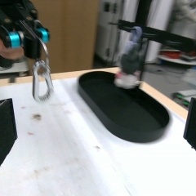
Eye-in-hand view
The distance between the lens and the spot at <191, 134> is ninety-three millimetres.
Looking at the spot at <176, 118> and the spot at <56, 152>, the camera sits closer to the spot at <56, 152>.
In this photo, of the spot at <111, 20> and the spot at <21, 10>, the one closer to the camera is the spot at <21, 10>.
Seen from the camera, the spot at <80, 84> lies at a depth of five hundred forty-two millimetres.
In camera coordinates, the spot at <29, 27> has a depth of one hundred eighty-four millimetres.
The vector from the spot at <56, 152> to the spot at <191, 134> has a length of two hundred sixty-five millimetres.
